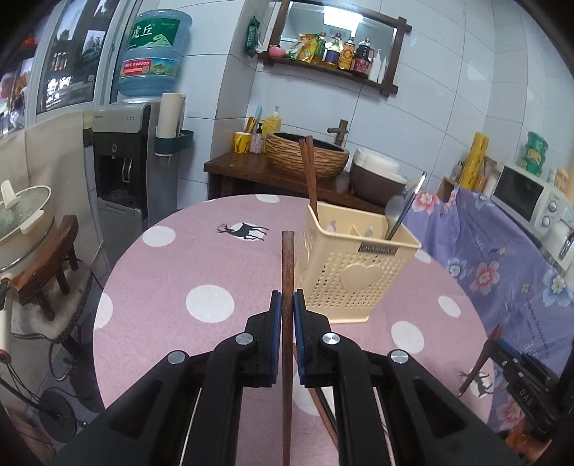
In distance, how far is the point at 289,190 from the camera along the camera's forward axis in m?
0.862

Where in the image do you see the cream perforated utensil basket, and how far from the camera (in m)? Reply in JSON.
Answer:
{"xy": [355, 276], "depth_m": 0.253}

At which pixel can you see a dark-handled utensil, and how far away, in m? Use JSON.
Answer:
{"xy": [405, 208], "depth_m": 0.272}

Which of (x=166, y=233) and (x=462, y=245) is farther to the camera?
(x=462, y=245)

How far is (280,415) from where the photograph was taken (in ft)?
0.598

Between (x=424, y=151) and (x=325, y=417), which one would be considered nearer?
(x=325, y=417)

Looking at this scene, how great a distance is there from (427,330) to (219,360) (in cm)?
40.4

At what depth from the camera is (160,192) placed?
82.1 centimetres

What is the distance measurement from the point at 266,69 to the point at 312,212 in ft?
3.880

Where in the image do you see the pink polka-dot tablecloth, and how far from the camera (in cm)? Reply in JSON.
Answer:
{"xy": [172, 287], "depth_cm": 29.6}

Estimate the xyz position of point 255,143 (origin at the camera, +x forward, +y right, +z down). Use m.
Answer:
(1.067, -0.170, -0.507)

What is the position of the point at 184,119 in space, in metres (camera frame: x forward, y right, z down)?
(0.786, -0.454, -0.536)

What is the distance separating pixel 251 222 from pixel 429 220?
728 mm

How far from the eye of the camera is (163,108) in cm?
56.7

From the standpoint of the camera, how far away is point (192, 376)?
6.1 centimetres

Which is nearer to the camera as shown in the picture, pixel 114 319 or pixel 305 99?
pixel 114 319

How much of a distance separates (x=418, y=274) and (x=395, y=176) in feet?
1.408

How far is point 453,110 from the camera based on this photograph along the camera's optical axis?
0.886 metres

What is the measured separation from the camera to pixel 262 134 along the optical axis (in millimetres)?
1046

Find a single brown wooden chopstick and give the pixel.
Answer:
(288,265)

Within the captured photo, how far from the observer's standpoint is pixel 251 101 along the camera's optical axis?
3.505ft
